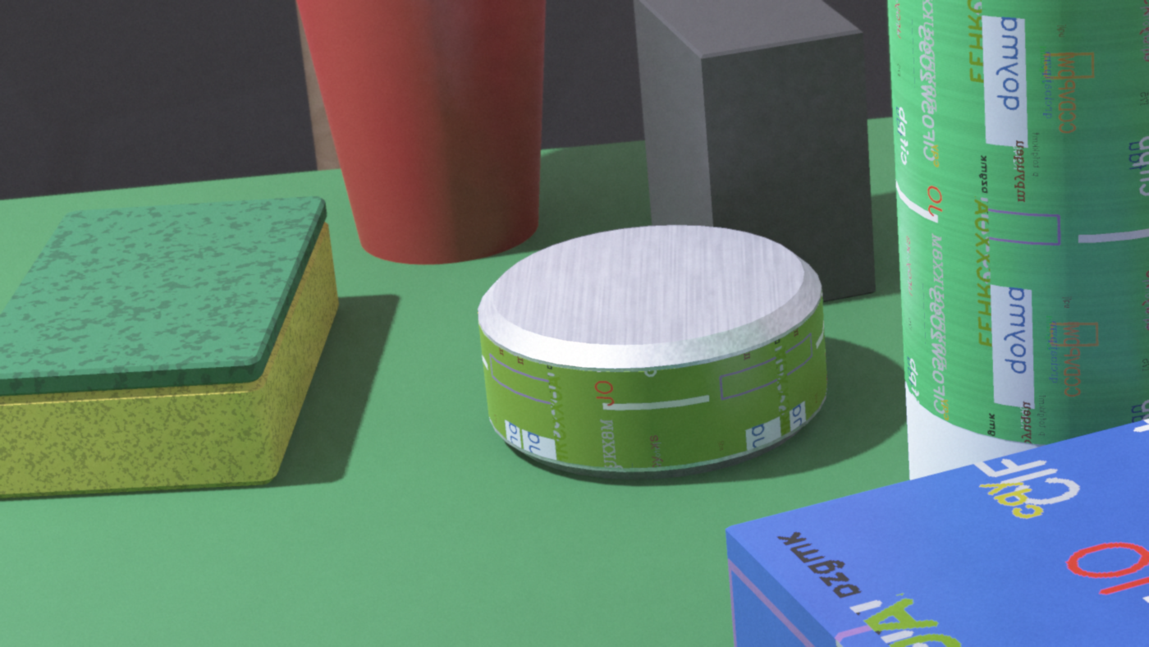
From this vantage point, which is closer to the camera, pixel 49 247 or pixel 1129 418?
pixel 1129 418

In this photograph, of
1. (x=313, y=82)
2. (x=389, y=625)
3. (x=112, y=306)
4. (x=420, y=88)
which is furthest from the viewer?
(x=313, y=82)

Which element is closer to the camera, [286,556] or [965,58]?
[965,58]

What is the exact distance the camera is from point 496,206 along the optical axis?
2.620 feet

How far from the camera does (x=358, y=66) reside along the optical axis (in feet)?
2.546

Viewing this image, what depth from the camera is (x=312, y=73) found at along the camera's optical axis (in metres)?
2.680

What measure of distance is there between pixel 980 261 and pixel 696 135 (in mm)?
185

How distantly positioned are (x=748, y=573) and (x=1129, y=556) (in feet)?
0.231

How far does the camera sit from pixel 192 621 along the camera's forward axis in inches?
24.21

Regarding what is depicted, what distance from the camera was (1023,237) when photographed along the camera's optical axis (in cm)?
55.2

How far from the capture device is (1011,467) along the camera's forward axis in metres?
0.537

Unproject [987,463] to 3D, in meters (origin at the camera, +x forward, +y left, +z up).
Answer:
(0.540, -0.081, -0.027)

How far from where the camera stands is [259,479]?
26.53 inches

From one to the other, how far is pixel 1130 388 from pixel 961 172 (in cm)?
5.6

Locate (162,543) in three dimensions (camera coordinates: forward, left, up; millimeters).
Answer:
(652, 97, -52)

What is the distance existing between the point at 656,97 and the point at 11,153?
88.36 inches

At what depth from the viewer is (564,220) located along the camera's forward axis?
82.6 centimetres
